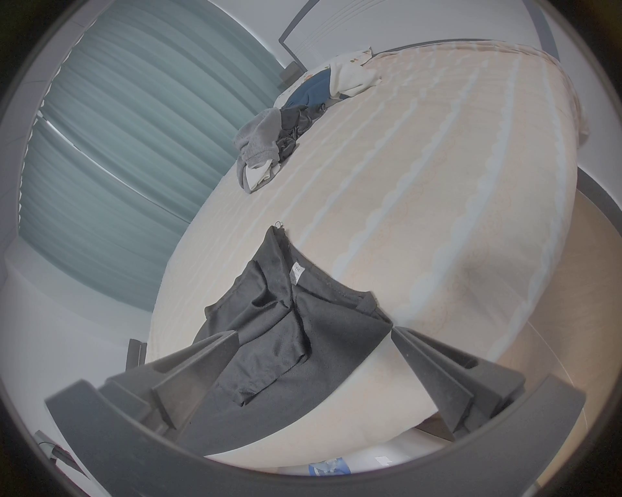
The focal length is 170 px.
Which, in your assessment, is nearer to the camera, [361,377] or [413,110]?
[361,377]

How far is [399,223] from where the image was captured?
0.471 feet

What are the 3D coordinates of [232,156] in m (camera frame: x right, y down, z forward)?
(-0.716, -0.850, 1.342)

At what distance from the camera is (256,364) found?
0.503 ft

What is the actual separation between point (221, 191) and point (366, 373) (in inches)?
39.31

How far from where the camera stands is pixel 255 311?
183 millimetres

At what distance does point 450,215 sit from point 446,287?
0.06 metres

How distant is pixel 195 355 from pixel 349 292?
0.12 metres

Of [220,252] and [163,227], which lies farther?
[163,227]

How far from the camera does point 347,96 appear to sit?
380mm

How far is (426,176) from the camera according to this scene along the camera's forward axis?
0.474 ft

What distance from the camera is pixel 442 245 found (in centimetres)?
11.1

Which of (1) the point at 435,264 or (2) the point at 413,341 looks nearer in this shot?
(2) the point at 413,341

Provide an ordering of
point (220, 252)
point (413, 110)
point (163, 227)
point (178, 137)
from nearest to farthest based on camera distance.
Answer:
1. point (413, 110)
2. point (220, 252)
3. point (178, 137)
4. point (163, 227)

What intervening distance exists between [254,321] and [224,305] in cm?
8.9

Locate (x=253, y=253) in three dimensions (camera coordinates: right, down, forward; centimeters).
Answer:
(-9.9, 0.9, 28.2)

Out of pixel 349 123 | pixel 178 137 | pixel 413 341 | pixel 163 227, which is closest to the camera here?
pixel 413 341

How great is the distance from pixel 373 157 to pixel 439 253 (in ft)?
0.53

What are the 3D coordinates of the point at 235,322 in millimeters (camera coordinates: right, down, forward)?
(-96, 93, 192)

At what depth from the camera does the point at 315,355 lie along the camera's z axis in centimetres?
12.8

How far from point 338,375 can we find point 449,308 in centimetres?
9.5

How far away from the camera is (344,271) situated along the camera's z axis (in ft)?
0.52

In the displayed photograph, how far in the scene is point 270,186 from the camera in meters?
0.38
